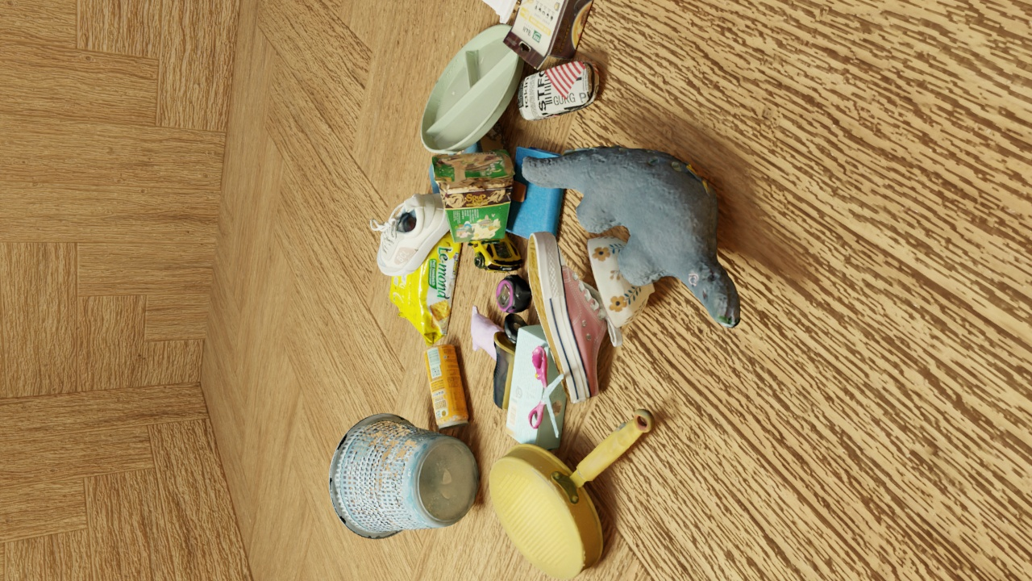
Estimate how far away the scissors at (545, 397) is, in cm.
100.5
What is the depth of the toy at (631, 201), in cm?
83.4
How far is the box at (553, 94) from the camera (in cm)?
103.1
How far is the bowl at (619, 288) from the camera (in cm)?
89.8
